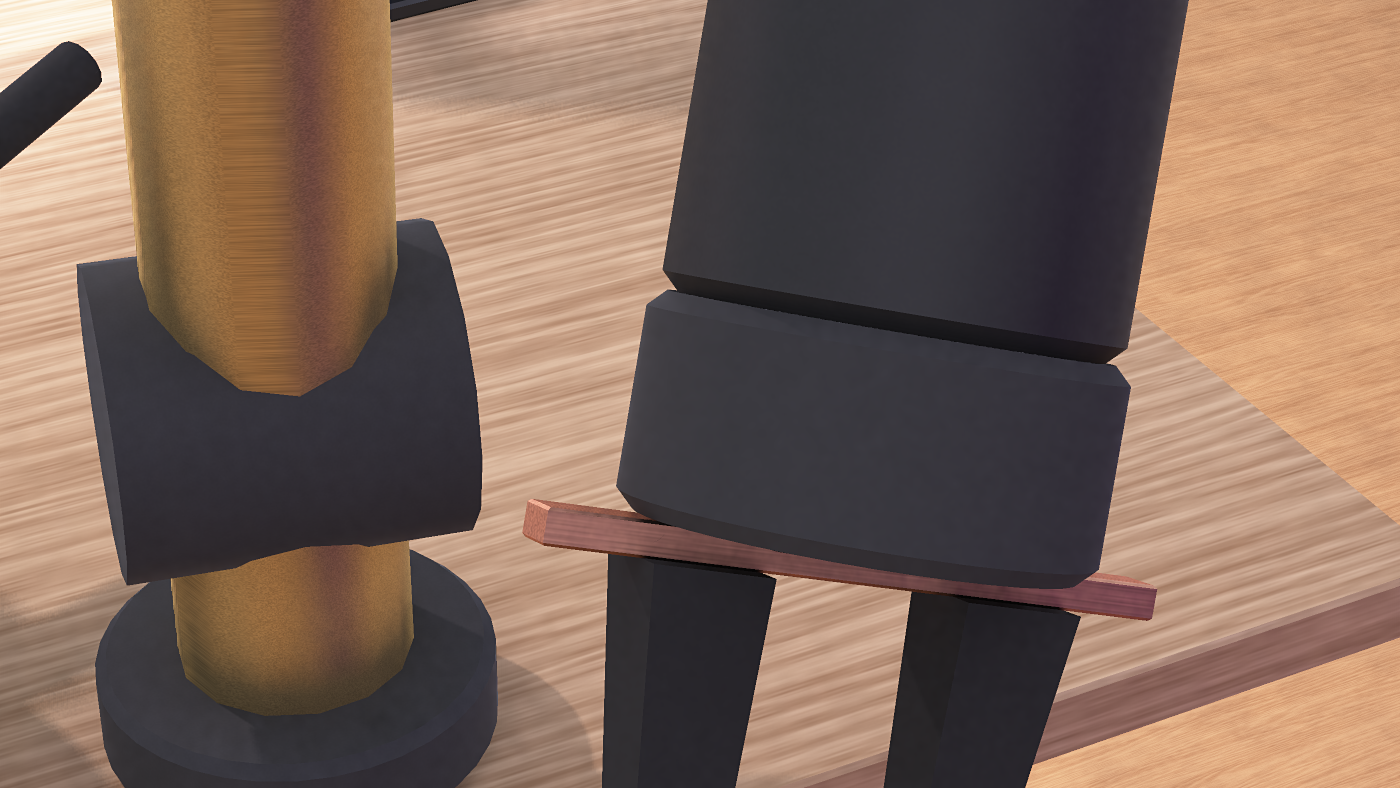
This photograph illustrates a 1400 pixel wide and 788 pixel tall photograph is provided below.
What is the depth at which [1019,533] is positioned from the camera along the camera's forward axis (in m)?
0.439

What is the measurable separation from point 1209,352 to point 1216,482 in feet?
5.394

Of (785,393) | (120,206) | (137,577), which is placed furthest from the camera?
(120,206)

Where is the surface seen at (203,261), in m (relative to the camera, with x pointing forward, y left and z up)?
(0.870, 0.147, 0.039)

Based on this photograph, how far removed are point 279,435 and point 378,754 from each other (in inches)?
4.80

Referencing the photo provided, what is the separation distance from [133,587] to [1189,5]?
2.492 meters

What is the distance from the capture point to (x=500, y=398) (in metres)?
1.195

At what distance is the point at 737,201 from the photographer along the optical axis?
44.4cm

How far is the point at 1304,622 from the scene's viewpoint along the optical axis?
1084mm

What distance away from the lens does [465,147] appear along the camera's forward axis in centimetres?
137.3

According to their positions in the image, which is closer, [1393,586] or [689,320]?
[689,320]

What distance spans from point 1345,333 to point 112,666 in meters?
1.990

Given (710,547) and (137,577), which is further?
(137,577)

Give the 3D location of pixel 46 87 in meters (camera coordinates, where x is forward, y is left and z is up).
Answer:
(1.119, 0.248, 0.117)

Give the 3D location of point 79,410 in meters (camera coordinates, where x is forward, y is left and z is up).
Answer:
(1.184, 0.250, -0.007)

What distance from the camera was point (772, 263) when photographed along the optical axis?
0.439 metres

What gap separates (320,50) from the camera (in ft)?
2.724

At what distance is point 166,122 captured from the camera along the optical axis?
84.3cm

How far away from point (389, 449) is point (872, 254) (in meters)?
0.495

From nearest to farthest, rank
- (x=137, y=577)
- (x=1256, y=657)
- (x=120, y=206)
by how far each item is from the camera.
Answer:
(x=137, y=577)
(x=1256, y=657)
(x=120, y=206)

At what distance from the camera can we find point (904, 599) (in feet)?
3.562

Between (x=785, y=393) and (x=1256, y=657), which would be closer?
(x=785, y=393)

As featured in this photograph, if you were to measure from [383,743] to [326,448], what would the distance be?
11.2 cm
